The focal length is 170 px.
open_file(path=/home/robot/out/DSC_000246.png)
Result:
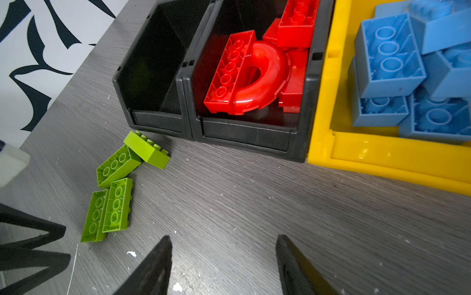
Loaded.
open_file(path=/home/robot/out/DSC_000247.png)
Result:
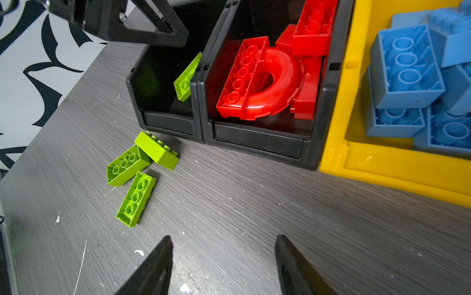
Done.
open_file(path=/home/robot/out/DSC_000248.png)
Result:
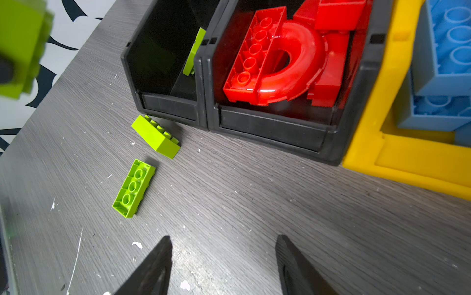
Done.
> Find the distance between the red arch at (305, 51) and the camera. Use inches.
~5.8 inches
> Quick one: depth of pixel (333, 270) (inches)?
~5.0 inches
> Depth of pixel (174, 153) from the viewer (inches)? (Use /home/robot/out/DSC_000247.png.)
~9.2 inches
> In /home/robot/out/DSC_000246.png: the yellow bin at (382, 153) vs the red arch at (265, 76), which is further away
the red arch
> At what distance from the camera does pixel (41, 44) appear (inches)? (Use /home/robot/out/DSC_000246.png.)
~18.4 inches
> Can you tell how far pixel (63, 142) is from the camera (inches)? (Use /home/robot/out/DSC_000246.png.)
~14.5 inches
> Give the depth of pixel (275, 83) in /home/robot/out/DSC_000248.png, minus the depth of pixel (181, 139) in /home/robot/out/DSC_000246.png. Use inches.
-3.8 inches
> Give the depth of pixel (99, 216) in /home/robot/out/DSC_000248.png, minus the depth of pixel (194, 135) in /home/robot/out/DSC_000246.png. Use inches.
1.7 inches
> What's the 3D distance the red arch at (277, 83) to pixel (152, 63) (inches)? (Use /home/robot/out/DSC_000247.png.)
~7.2 inches
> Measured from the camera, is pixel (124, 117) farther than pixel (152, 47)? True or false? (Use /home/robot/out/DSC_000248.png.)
true
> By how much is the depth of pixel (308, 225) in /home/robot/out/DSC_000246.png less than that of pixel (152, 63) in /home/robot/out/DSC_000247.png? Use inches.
3.6 inches
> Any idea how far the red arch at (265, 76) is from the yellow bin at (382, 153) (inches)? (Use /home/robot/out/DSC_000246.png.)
~4.5 inches
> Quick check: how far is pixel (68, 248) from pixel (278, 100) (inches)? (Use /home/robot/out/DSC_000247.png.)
~14.3 inches
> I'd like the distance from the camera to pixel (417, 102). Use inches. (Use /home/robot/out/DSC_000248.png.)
~4.9 inches
